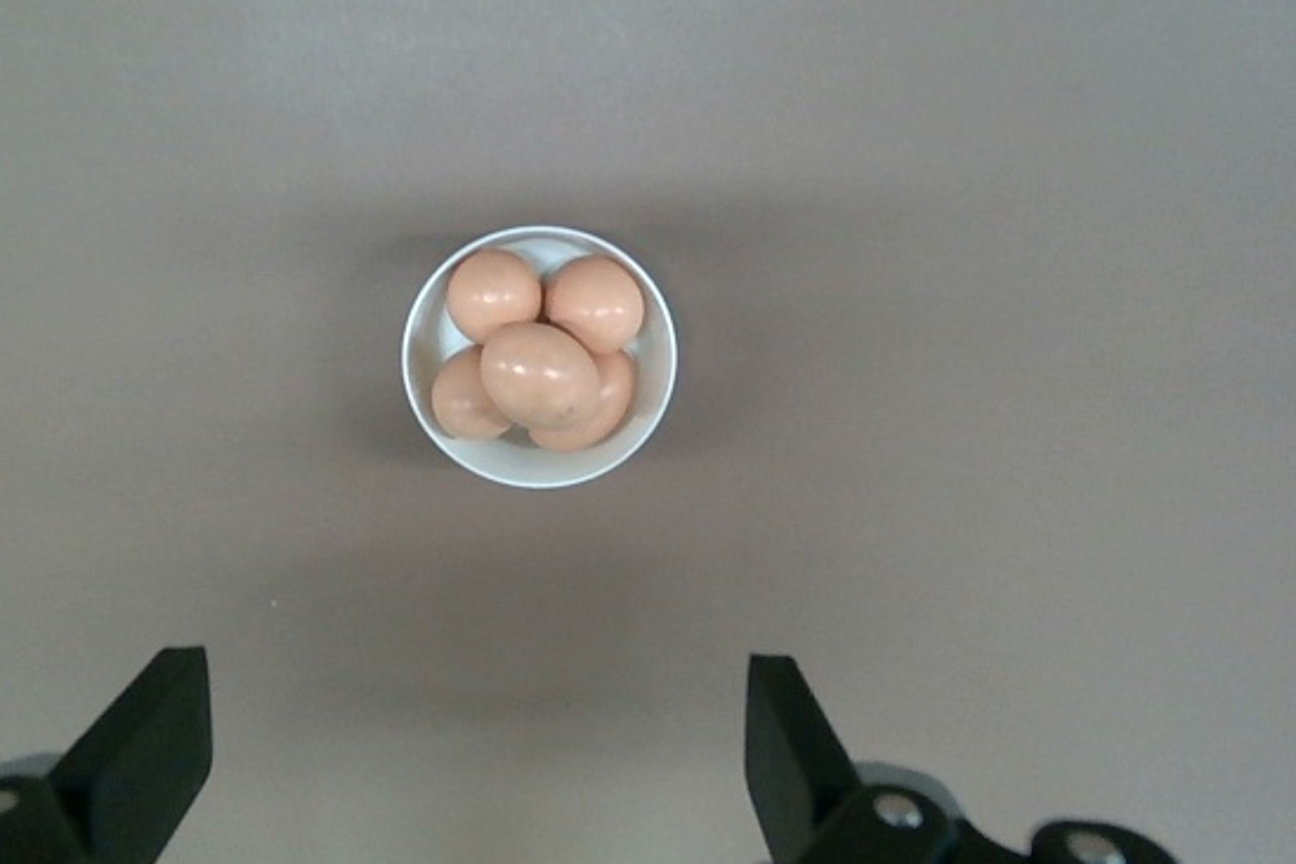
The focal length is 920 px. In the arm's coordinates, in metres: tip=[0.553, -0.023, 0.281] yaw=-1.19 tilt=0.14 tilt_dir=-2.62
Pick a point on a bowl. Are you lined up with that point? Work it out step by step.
Bowl: at (534, 357)
Spot straight below the gripper: (503, 360)
Gap right in the picture ≈ 0.013 m
Gap up in the picture ≈ 0.001 m
Picture right, in the arm's axes = (cos(yaw), sin(yaw)) = (cos(-1.19), sin(-1.19)) = (0.372, -0.928)
Picture up, in the arm's axes = (-sin(yaw), cos(yaw)) = (0.928, 0.372)
Move = gap right × picture right + gap up × picture up = 0.013 × (0.372, -0.928) + 0.001 × (0.928, 0.372) = (0.006, -0.012) m
New position = tip + move = (0.553, -0.023) + (0.006, -0.012) = (0.559, -0.035) m
Distance to move = √(0.006² + (-0.012)²) = 0.013 m
Lined up (within 0.02 m)? 0.013 < 0.02, so yes
